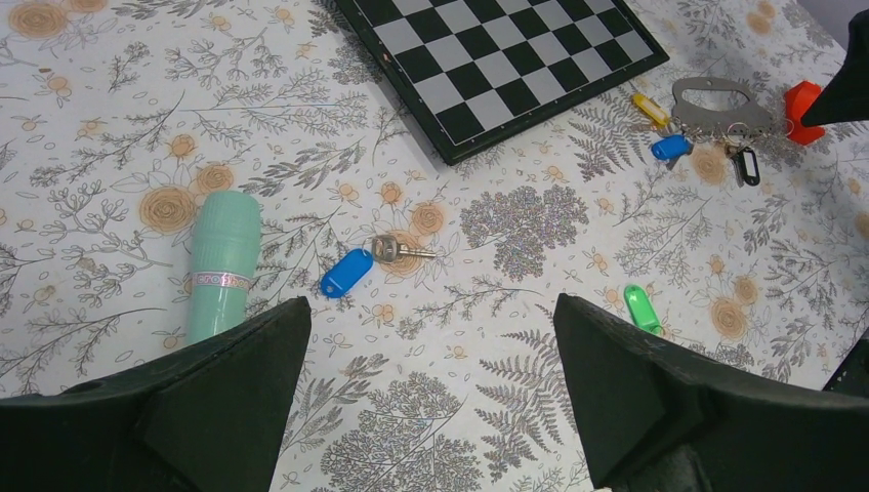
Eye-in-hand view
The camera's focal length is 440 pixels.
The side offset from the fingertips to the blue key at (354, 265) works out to six centimetres to the left.
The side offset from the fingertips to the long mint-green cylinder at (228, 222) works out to fourteen centimetres to the left.
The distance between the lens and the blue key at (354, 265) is thirty-five centimetres.
